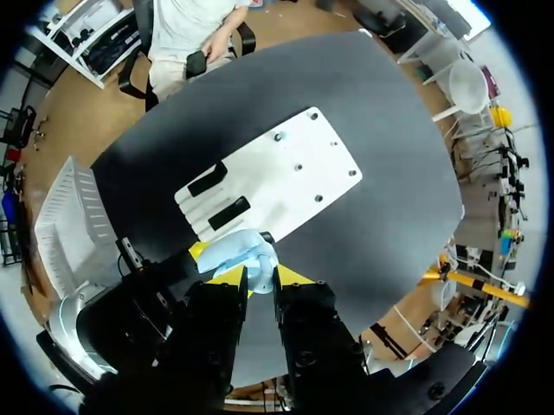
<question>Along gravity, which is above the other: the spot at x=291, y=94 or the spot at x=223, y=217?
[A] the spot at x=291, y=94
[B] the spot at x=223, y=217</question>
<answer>[B]</answer>
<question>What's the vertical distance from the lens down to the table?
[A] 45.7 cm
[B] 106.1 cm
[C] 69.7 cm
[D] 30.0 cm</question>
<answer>[D]</answer>
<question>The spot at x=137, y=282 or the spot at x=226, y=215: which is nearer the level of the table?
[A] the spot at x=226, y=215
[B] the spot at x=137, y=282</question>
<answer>[A]</answer>
